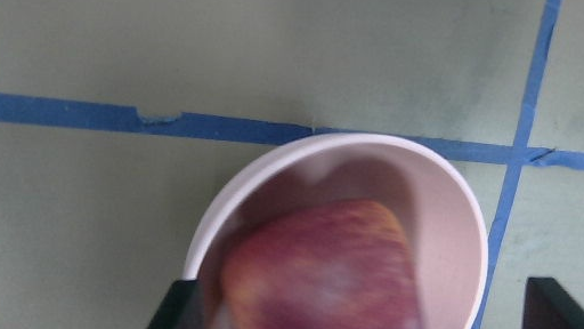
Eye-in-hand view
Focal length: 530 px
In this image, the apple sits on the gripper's left.
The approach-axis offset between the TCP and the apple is 0.7 inches.
